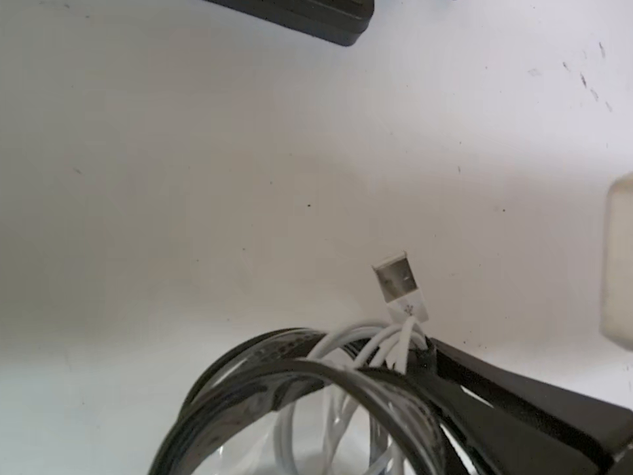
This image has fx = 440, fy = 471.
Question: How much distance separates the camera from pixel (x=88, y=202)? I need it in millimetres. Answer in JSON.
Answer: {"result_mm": 197}

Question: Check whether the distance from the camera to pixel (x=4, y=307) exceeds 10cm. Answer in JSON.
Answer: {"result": true}

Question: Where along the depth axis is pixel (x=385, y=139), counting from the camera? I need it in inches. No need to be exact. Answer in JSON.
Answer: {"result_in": 9}

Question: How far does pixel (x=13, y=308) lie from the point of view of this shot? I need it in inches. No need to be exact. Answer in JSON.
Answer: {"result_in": 7}

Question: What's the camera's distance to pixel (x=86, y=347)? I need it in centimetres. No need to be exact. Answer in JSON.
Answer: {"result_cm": 19}

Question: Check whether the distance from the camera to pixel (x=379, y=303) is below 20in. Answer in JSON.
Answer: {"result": true}

